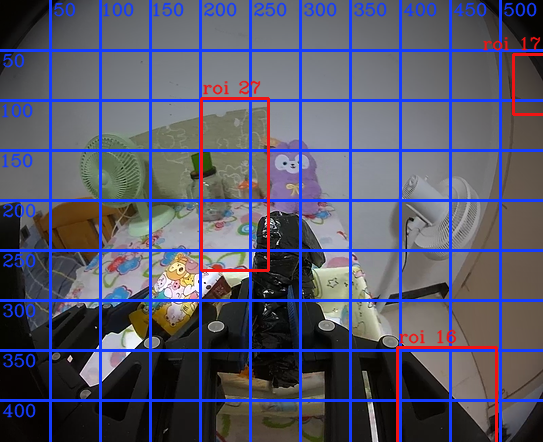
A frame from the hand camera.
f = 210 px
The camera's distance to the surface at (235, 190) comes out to 26.3 inches.
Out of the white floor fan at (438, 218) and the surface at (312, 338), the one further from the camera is the white floor fan at (438, 218).
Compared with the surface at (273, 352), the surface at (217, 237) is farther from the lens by 15.6 inches.
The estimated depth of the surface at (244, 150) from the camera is 23.6 inches.
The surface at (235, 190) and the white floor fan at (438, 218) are 25.8 inches apart.
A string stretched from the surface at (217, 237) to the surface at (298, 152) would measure 12.3 inches.
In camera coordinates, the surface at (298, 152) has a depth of 21.4 inches.
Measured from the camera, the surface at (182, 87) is 18.8 inches away.
